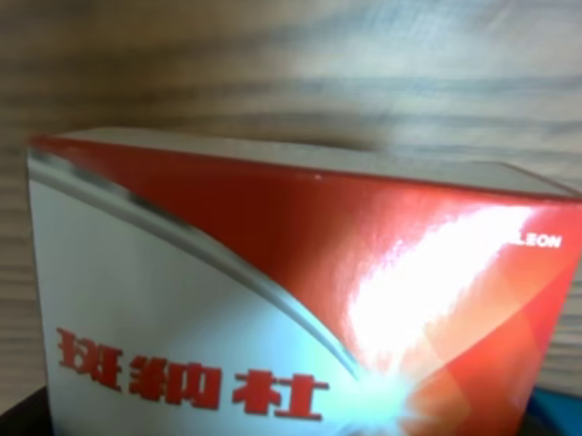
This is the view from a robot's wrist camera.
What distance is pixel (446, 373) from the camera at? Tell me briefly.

The camera is 0.062m from pixel (446, 373).

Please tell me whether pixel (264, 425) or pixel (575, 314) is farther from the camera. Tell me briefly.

Farther: pixel (575, 314)

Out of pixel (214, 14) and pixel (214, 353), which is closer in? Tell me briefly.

I'd say pixel (214, 353).

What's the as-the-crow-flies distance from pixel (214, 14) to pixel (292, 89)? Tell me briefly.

approx 0.026m

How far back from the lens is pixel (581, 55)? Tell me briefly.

Estimated at 0.118m.

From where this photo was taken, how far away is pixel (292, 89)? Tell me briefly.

0.117m from the camera.

